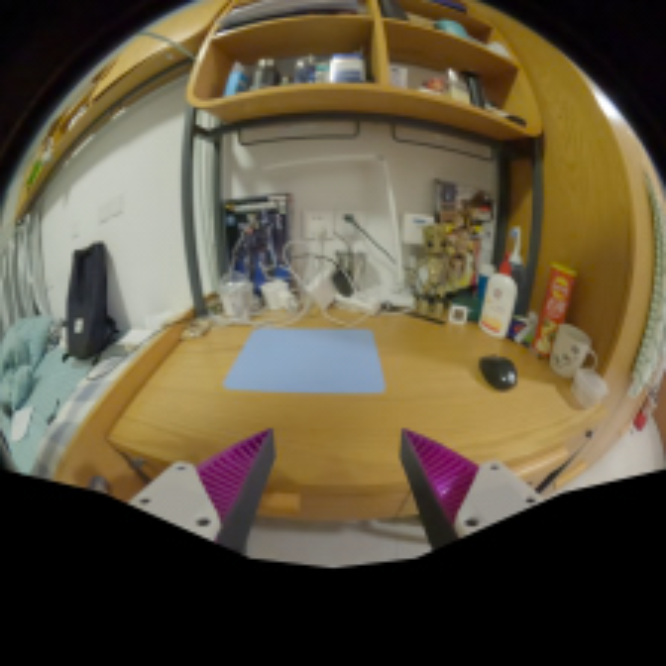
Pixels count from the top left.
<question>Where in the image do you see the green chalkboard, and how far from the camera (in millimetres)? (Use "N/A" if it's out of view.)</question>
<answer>N/A</answer>
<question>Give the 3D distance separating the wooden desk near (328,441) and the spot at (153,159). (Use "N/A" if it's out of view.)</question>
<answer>About 1019 mm</answer>
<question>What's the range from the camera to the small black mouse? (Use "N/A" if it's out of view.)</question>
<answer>About 377 mm</answer>
